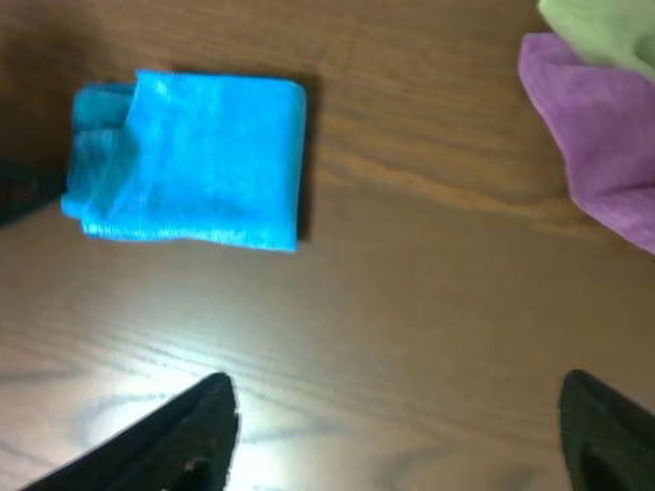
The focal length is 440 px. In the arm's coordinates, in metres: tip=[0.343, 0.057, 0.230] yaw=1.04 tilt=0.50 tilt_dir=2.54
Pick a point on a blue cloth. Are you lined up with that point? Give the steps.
Blue cloth: pixel (184, 172)
Going straight down, the gripper lands at: (381, 311)
Offset right in the picture ≈ -0.136 m
Offset up in the picture ≈ 0.098 m
Picture right, in the arm's axes = (cos(yaw), sin(yaw)) = (cos(1.04), sin(1.04)) = (0.506, 0.862)
Picture up, in the arm's axes = (-sin(yaw), cos(yaw)) = (-0.862, 0.506)
Move = offset right × picture right + offset up × picture up = -0.136 × (0.506, 0.862) + 0.098 × (-0.862, 0.506) = (-0.153, -0.068) m
Goal = tip + move = (0.343, 0.057) + (-0.153, -0.068) = (0.190, -0.011) m
Distance to move = √((-0.153)² + (-0.068)²) = 0.167 m
Lined up (within 0.02 m)? 0.167 ≥ 0.02, so no
